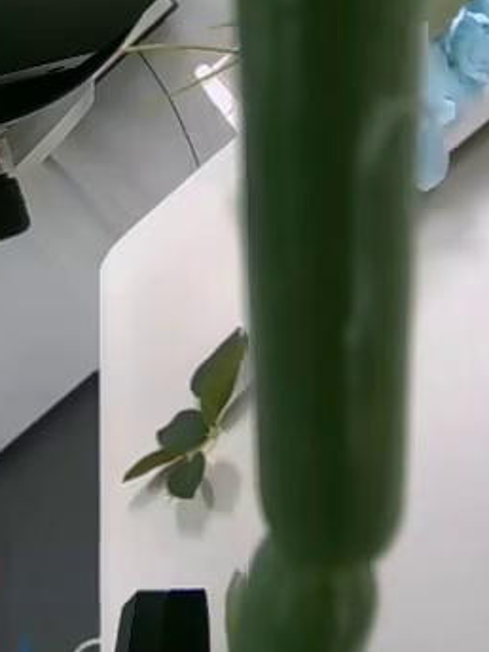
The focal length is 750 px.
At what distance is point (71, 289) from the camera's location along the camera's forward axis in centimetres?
256.3

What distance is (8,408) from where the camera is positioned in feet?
8.957

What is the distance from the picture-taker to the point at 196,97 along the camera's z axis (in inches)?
92.92

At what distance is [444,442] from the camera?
356 mm

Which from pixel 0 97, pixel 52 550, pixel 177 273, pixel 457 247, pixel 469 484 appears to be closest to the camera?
pixel 0 97

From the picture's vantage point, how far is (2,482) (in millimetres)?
2645

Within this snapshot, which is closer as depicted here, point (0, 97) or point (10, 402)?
point (0, 97)

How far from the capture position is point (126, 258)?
33.68 inches

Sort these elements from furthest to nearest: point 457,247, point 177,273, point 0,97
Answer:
point 177,273 > point 457,247 > point 0,97

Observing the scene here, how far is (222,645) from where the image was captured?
1.191 ft

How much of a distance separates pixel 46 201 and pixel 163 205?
162.0 cm

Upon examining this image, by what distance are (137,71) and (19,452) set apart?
1.411m

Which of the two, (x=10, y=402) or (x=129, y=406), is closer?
(x=129, y=406)

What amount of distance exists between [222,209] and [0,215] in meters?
0.623

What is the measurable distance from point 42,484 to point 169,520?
2.088 meters

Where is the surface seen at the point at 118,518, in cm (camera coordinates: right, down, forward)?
(-8.2, 12.4, 49.7)

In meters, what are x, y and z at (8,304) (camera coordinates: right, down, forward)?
(-0.811, -0.076, 2.534)

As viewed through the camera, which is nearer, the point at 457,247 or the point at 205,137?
the point at 457,247

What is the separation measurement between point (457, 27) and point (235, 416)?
0.285 metres

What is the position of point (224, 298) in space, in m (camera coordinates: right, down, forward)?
(-0.017, -0.023, 0.611)

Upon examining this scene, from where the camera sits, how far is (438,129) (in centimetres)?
45.2

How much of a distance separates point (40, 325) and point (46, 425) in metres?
0.384

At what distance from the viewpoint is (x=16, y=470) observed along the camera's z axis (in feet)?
8.632
